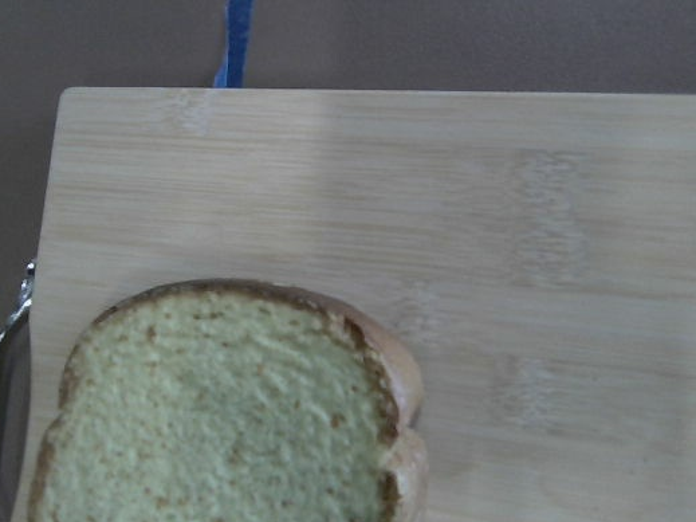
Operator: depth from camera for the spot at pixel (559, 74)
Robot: 7.5 in
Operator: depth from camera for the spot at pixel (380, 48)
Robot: 8.1 in
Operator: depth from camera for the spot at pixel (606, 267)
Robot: 6.8 in
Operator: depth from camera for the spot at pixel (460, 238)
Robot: 7.1 in
